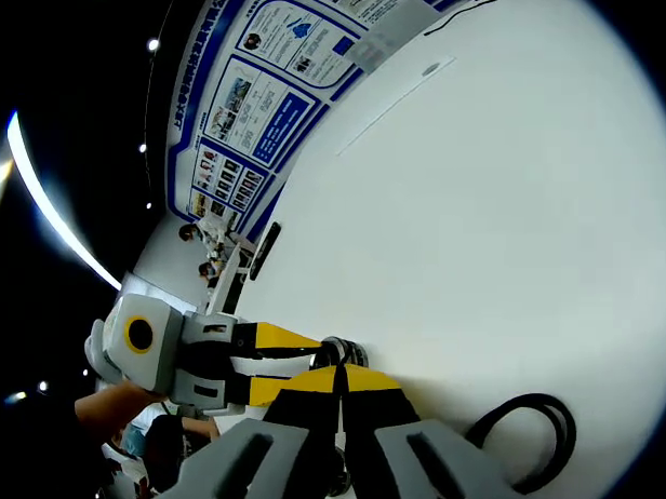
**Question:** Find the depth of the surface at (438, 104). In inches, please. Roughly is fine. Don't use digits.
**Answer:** Eight inches

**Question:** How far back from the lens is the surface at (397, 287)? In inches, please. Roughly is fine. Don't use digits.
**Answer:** Six inches

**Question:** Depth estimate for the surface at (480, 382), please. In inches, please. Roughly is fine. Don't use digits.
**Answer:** Three inches

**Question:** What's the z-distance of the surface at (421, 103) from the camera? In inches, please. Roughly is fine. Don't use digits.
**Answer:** Nine inches

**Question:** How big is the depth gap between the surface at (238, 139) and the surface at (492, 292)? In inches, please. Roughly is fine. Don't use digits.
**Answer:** Eighty-six inches

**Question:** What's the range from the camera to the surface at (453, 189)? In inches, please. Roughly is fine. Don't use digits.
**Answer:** Five inches

